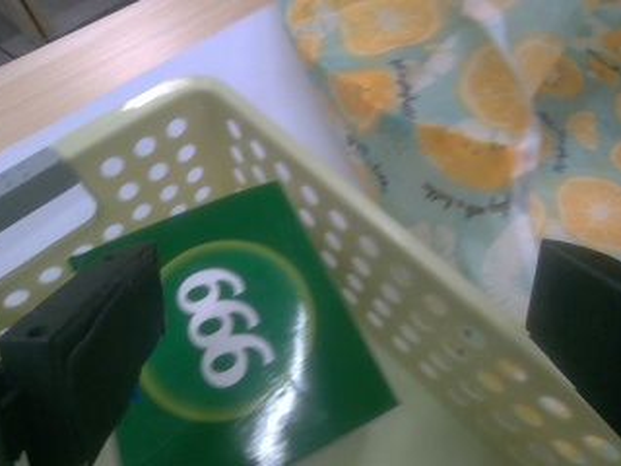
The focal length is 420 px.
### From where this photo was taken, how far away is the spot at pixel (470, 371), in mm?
The camera is 152 millimetres from the spot at pixel (470, 371).

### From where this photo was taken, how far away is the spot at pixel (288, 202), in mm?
The camera is 148 millimetres from the spot at pixel (288, 202).

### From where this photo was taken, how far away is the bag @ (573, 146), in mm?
The camera is 264 millimetres from the bag @ (573, 146).

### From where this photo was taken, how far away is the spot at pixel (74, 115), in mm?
The camera is 273 millimetres from the spot at pixel (74, 115).

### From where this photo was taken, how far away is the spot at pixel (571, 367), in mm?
The camera is 83 millimetres from the spot at pixel (571, 367).

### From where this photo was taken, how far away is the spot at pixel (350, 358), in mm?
The camera is 121 millimetres from the spot at pixel (350, 358).

